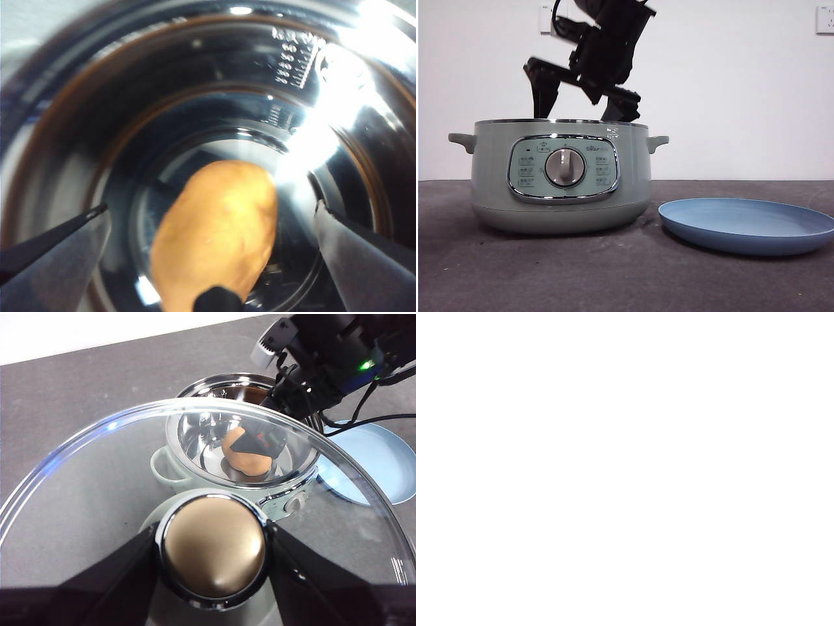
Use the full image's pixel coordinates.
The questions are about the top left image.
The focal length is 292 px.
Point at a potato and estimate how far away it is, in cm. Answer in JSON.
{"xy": [217, 234], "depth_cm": 13.8}
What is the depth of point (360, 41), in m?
0.139
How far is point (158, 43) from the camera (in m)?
0.160
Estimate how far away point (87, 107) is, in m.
0.167
